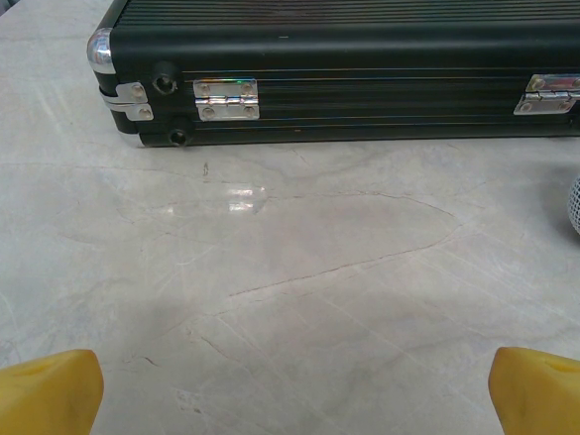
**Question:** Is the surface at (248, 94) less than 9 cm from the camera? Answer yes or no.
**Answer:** No

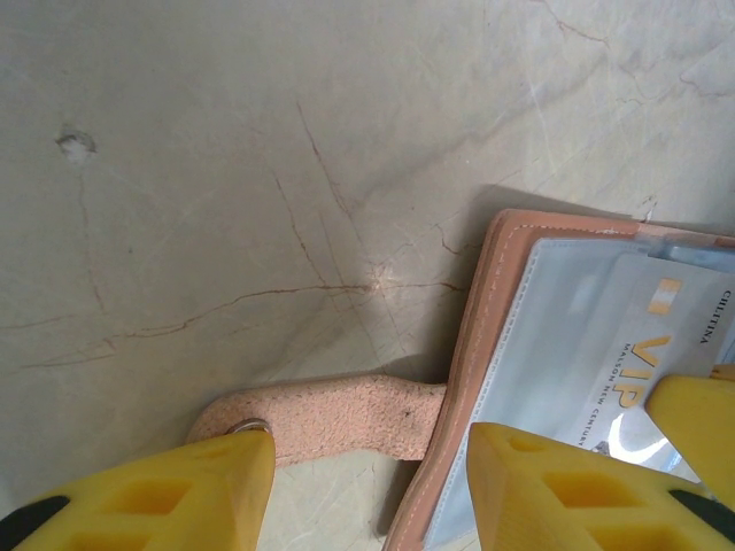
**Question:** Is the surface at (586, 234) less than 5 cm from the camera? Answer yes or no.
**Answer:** No

